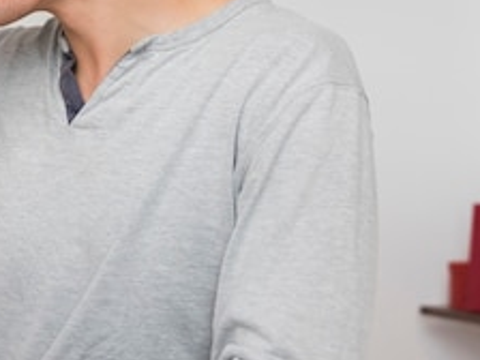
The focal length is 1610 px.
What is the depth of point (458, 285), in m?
3.061
